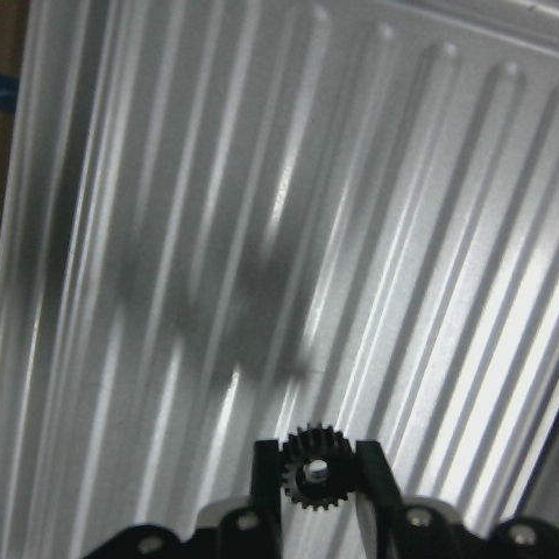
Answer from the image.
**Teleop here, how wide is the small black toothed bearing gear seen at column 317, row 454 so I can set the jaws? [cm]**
1.8 cm

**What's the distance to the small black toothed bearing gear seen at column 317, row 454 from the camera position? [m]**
0.144 m

